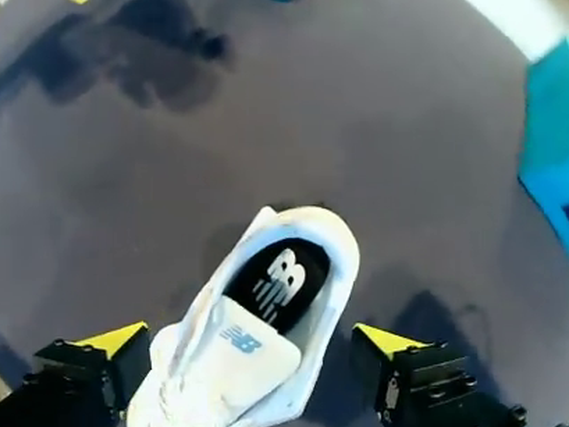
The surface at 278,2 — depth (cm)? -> Around 31.8 centimetres.
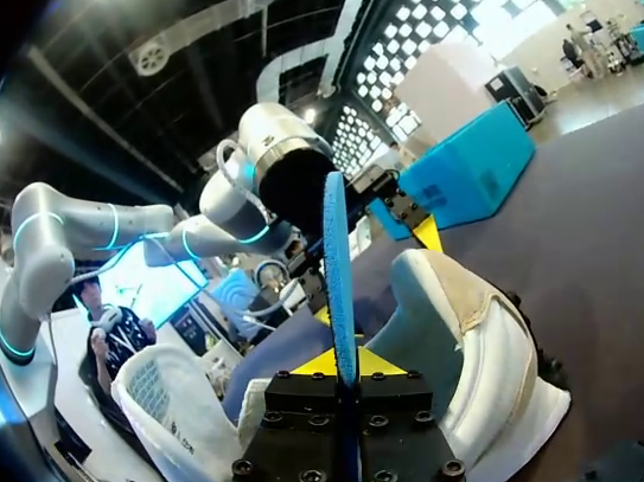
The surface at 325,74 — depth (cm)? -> Around 584.5 centimetres.
